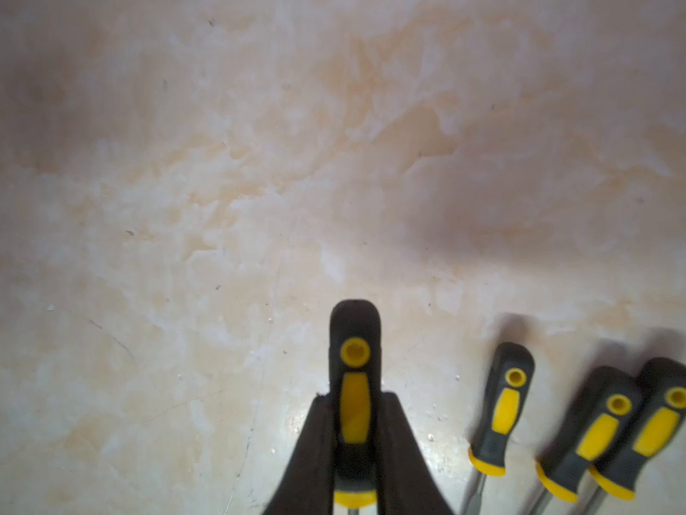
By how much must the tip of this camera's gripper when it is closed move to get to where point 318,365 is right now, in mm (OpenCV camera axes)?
(-17, 11, 81)

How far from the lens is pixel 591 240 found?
137 millimetres

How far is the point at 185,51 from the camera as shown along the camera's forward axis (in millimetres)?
195

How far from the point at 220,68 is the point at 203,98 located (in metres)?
0.021

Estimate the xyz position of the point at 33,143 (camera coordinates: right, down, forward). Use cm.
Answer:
(-24.9, -8.6, 23.6)

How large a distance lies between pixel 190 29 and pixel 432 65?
16.2 centimetres

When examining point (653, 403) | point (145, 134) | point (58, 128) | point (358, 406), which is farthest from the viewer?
point (58, 128)

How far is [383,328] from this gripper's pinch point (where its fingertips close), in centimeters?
7.4

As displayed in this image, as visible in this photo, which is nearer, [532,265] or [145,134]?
[532,265]

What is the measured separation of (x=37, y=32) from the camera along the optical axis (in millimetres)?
230

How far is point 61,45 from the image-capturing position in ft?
0.736

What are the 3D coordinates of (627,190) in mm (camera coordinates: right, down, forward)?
(134, -29, 133)

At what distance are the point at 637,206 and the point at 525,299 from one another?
0.207ft

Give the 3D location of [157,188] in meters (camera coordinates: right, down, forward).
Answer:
(-0.130, -0.045, 0.205)

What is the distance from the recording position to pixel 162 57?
0.200 metres

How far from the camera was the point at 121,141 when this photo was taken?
8.35 inches

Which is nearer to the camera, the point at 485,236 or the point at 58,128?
the point at 485,236

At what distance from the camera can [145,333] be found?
8.36 inches

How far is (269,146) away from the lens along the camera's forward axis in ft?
0.594

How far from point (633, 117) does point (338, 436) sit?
0.181 m

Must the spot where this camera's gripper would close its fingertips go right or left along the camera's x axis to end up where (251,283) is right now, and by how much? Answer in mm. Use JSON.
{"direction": "left", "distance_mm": 61}

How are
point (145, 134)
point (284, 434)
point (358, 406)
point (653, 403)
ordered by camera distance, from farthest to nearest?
1. point (145, 134)
2. point (284, 434)
3. point (653, 403)
4. point (358, 406)

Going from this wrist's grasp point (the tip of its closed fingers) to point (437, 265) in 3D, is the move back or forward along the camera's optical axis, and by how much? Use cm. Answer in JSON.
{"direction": "forward", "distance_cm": 6.1}

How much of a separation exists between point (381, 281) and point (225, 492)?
17.4cm

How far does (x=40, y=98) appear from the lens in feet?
0.761

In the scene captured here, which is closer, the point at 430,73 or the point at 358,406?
the point at 358,406

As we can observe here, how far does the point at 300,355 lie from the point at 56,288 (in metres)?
0.213
